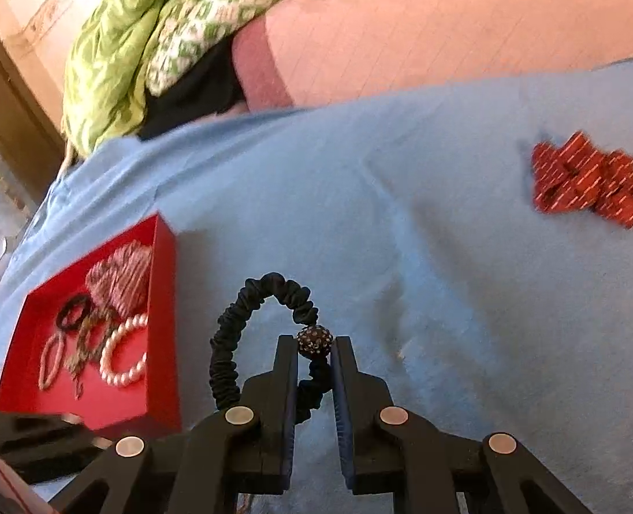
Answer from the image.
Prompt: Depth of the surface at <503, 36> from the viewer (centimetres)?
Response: 36.8

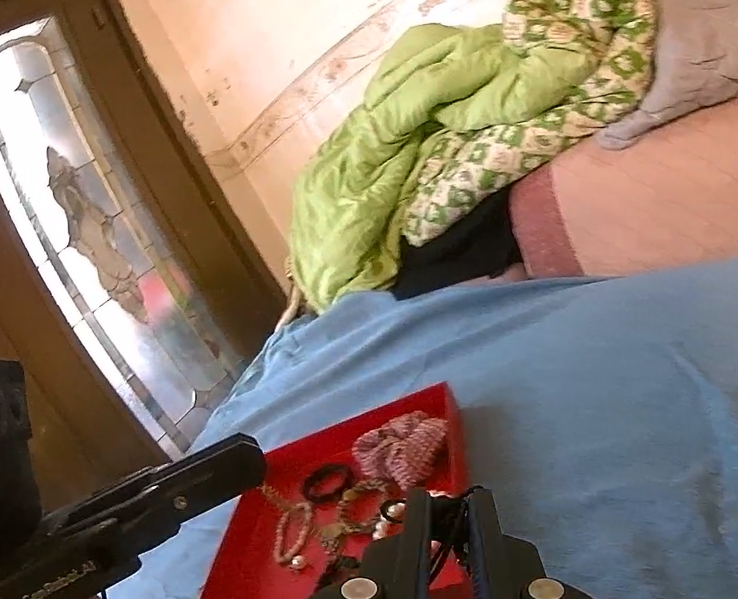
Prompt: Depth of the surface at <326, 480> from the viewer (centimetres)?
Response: 43.1

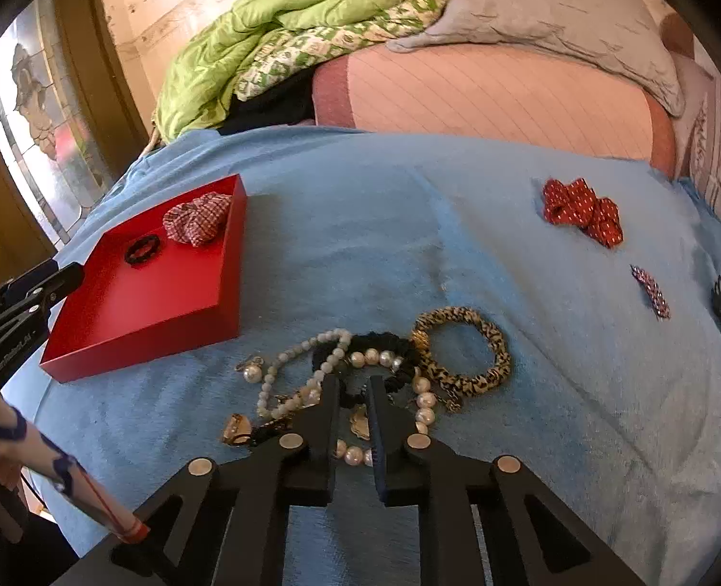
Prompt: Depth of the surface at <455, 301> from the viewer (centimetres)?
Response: 19.5

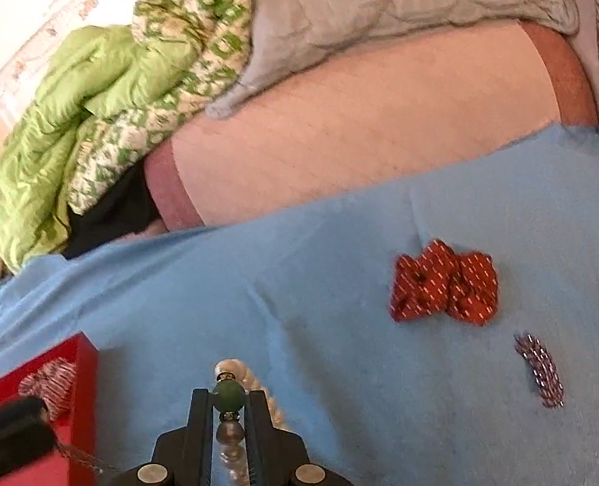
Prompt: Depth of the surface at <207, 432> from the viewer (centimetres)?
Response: 8.7

